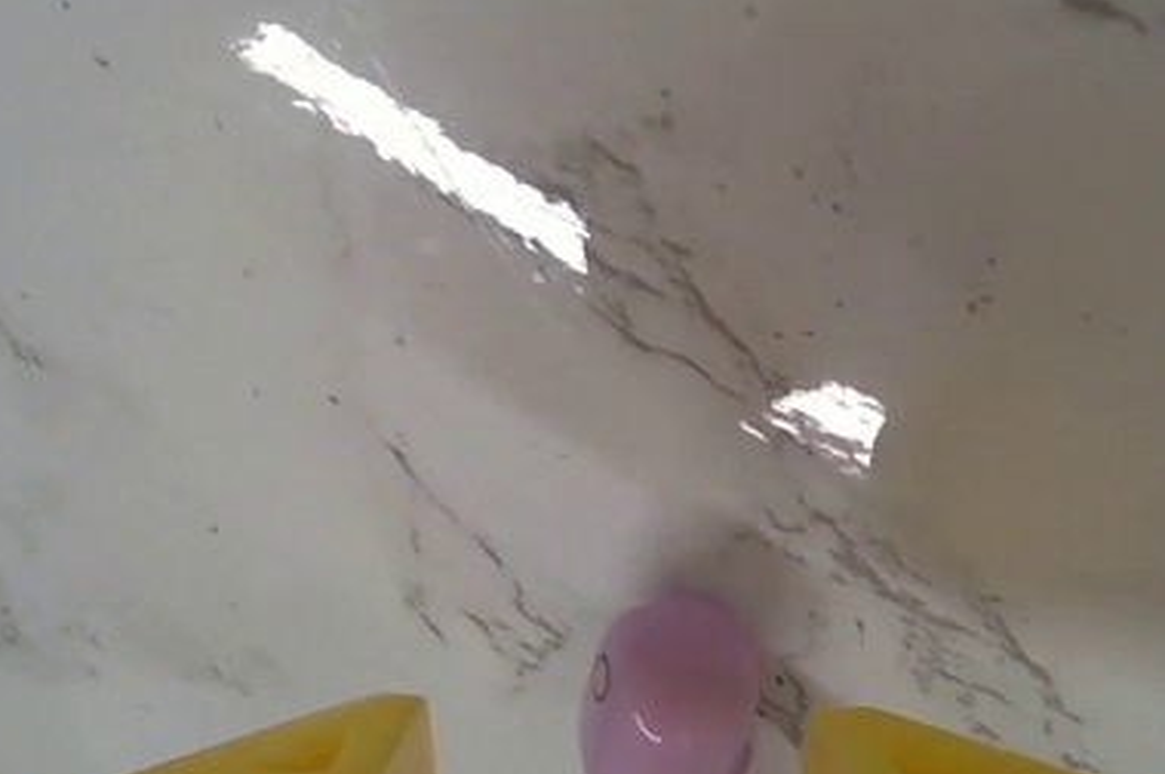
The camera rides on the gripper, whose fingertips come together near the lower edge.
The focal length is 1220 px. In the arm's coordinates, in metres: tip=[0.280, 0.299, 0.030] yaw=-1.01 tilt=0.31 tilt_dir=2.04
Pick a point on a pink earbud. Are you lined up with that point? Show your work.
Pink earbud: pixel (677, 674)
Going straight down, the gripper lands at: (658, 656)
Error right in the picture: about 0.003 m
Error up in the picture: about -0.002 m
Picture right, in the arm's axes = (cos(yaw), sin(yaw)) = (cos(-1.01), sin(-1.01)) = (0.532, -0.847)
Picture up, in the arm's axes = (-sin(yaw), cos(yaw)) = (0.847, 0.532)
Move = error right * picture right + error up * picture up = 0.003 * (0.532, -0.847) + (-0.002) * (0.847, 0.532) = (0.000, -0.004) m
Target = tip + move = (0.280, 0.299) + (0.000, -0.004) = (0.280, 0.295) m
Length of the move = sqrt(0.000^2 + (-0.004)^2) = 0.004 m
Lined up (within 0.02 m)? 0.004 < 0.02, so yes
